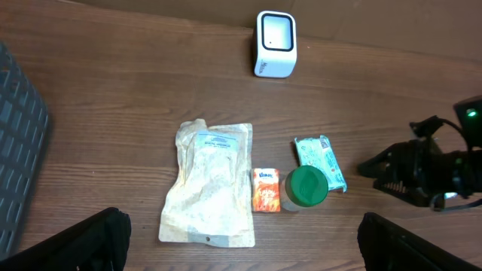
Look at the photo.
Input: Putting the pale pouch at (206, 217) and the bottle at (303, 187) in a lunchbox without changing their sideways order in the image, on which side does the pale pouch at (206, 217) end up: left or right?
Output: Left.
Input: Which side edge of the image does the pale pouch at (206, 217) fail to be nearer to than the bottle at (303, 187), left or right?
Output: Right.
